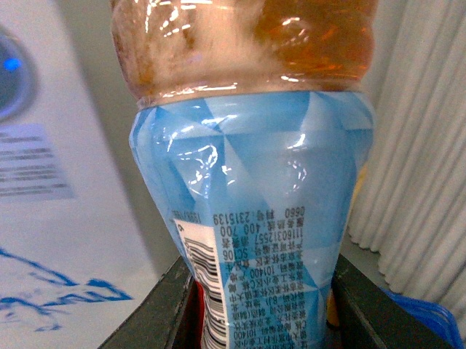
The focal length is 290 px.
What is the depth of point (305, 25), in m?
0.06
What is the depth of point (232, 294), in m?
0.07
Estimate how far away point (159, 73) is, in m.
0.07
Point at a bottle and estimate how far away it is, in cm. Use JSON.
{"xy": [251, 136], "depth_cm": 6.0}
